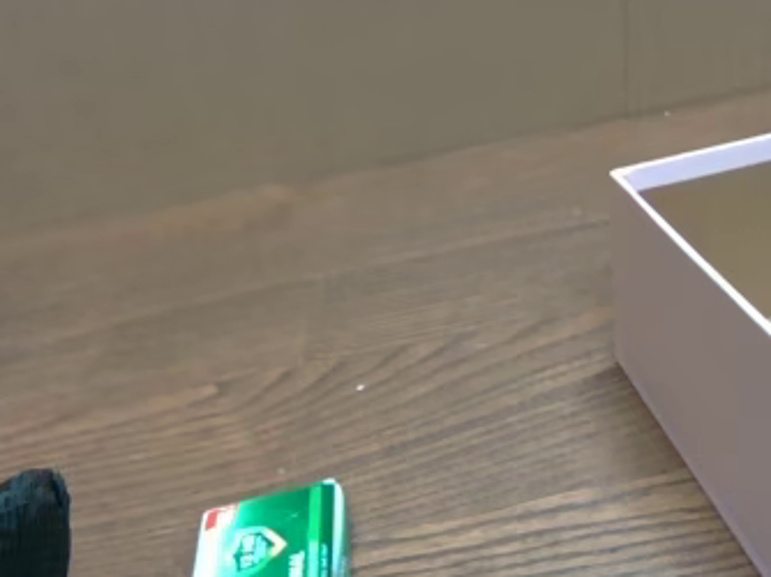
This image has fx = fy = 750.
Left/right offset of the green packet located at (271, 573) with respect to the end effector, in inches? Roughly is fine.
2 inches to the left.
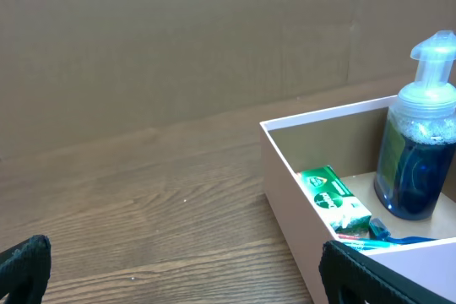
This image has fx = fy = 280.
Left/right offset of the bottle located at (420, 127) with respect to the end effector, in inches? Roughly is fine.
8 inches to the right.
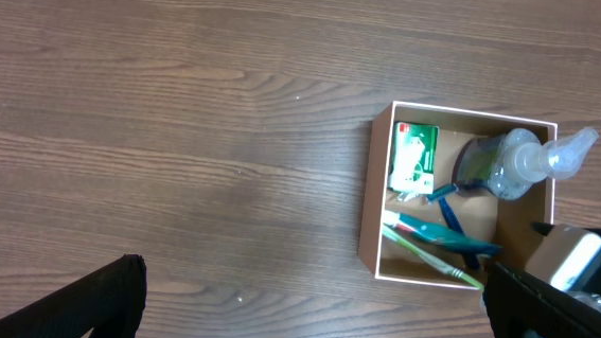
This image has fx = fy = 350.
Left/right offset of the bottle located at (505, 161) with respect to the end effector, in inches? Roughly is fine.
8 inches to the right.
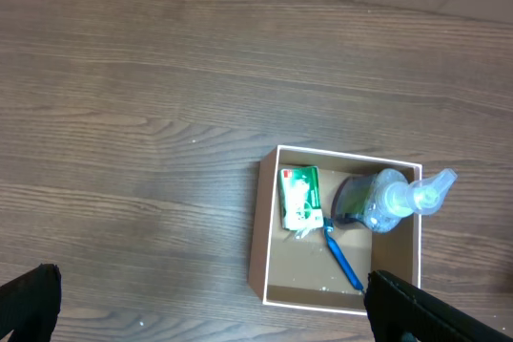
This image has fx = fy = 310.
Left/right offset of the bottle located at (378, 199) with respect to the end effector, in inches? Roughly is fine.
7 inches to the right.
